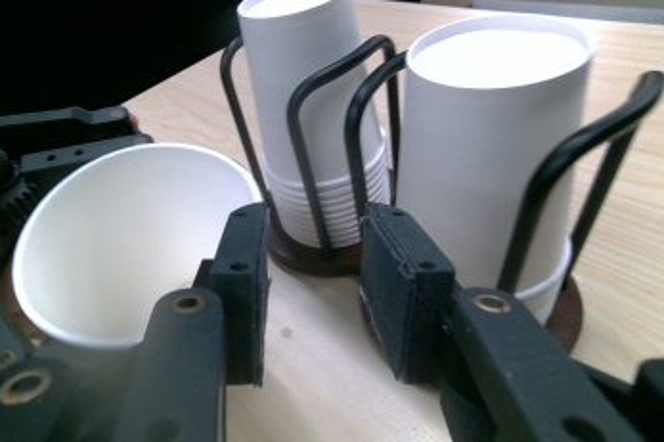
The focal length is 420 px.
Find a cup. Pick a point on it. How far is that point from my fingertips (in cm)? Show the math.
Where the fingertips would meet: at (313, 243), depth ≈ 11.2 cm
Cup: at (125, 226), depth ≈ 15.8 cm
Forward = object depth - fingertip depth = 15.8 - 11.2 = 4.6 cm
Right of the fingertips ≈ -6.8 cm
Down from the fingertips ≈ -0.3 cm
Straight-line distance = √(forward² + right² + down²) = √(4.6² + (-6.8)² + (-0.3)²) = 8.2 cm
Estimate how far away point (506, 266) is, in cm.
14.0
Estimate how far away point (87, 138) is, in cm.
16.6
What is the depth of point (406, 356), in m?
0.081
